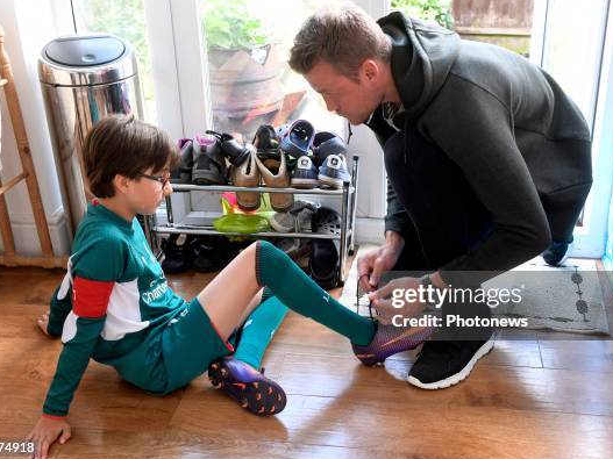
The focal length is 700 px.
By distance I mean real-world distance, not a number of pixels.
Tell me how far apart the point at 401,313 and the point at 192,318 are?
486 mm

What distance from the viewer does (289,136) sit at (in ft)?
6.85

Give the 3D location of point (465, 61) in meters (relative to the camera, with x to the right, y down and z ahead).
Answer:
(0.33, -0.35, 1.43)

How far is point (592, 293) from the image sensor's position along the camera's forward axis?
6.61 ft

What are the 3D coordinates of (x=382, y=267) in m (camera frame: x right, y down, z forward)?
(0.19, 0.10, 1.75)

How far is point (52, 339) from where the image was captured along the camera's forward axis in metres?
1.89

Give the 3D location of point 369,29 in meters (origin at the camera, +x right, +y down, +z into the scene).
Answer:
(0.12, -0.40, 1.38)

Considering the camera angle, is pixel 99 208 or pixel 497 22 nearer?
pixel 99 208

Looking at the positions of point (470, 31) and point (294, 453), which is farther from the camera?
point (470, 31)

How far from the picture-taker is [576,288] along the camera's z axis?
2026 mm

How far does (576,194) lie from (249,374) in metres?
0.87

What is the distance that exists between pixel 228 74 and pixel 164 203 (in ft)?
1.63

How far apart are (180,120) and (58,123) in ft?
1.38

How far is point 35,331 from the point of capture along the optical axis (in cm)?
193

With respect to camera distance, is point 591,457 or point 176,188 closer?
point 591,457

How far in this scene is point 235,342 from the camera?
1745mm

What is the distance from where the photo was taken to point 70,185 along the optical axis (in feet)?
7.03

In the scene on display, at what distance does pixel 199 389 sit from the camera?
1667mm

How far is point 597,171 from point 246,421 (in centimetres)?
129

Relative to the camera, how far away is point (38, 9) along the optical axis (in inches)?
84.8

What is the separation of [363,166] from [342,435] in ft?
3.32
